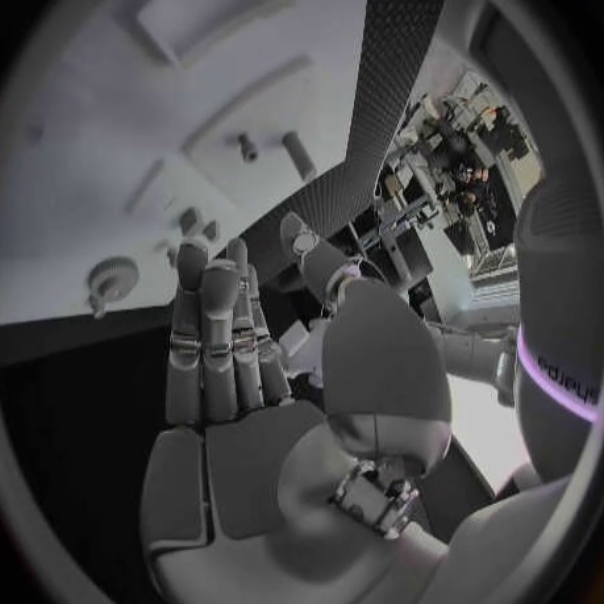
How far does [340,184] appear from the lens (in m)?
0.31

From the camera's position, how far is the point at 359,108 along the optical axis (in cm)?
15.1

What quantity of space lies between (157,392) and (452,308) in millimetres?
3881

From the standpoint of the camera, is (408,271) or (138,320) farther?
(408,271)

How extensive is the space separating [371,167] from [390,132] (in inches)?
3.57

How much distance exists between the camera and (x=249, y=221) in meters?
0.25

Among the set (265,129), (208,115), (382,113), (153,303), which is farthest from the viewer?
(153,303)

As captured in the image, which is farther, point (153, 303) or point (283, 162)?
point (153, 303)

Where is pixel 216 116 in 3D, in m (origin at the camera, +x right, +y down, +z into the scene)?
(-0.060, -0.105, 0.088)

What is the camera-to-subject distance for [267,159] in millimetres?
155

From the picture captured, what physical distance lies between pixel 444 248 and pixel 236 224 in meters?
3.48

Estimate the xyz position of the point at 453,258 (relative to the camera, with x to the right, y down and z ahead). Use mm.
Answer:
(2684, -601, 2424)

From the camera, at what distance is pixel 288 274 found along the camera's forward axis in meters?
1.28

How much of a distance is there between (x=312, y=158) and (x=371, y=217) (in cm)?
118.6

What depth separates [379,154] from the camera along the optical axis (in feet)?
0.90

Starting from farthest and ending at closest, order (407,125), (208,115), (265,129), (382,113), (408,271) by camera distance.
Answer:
(407,125) → (408,271) → (382,113) → (265,129) → (208,115)

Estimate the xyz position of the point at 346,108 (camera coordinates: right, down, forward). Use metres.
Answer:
(0.049, -0.166, 0.142)

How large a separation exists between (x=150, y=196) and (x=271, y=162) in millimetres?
121

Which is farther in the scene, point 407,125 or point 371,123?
point 407,125

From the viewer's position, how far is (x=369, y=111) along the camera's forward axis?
16.0cm

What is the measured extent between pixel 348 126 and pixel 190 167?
18.0cm

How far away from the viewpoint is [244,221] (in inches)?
9.26

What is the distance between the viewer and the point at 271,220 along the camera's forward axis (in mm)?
288
